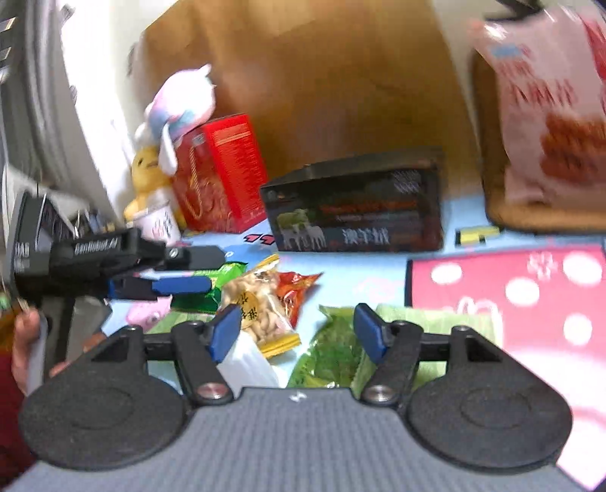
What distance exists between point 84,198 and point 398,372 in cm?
119.2

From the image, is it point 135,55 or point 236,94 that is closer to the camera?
point 236,94

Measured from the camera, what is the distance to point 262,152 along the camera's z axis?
52.9 centimetres

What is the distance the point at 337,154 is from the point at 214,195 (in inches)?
8.76

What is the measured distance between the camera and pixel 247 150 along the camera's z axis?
18.56 inches

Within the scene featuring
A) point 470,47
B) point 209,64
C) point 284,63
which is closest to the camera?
point 470,47

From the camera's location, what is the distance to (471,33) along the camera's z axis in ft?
0.742

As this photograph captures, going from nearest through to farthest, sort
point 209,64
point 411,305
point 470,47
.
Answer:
point 411,305 → point 470,47 → point 209,64

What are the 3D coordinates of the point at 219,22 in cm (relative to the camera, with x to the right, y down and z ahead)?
(-15.1, -43.6, 41.6)

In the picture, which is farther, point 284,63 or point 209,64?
point 209,64

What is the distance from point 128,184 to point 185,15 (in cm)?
55.7

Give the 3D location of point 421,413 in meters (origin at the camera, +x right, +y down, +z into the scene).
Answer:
(0.025, 0.035, 0.045)

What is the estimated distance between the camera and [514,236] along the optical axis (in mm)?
213

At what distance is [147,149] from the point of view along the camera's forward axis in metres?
0.550

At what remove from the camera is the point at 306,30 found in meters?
0.350

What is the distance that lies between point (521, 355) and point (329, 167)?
0.312 m

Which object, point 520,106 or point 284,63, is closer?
point 520,106

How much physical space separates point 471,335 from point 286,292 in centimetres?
16.9

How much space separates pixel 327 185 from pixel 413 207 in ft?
0.286

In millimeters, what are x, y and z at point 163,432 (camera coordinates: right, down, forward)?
(-25, 35, 40)

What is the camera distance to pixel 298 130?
1.518 feet

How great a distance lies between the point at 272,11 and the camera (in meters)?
0.359

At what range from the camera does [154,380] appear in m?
0.055
